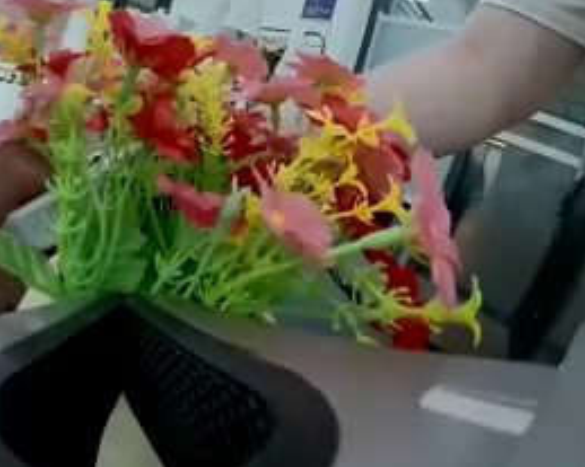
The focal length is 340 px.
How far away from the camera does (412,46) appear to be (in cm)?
260.1

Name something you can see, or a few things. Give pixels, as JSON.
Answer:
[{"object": "flowers", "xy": [190, 172]}, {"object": "cream pot", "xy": [123, 447]}]

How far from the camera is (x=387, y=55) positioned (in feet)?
8.88

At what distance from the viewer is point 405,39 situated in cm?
261.3

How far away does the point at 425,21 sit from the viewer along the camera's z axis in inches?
99.13

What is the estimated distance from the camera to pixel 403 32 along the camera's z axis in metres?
2.61
